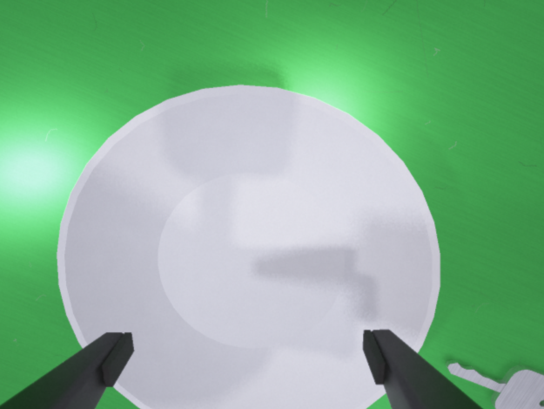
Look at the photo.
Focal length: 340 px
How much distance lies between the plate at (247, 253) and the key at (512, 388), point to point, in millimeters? 146
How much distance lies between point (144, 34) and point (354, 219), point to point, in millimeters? 116
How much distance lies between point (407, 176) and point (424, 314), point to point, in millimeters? 57
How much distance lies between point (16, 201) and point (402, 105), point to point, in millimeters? 177
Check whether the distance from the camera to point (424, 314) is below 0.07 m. No
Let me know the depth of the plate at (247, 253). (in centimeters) 15.6
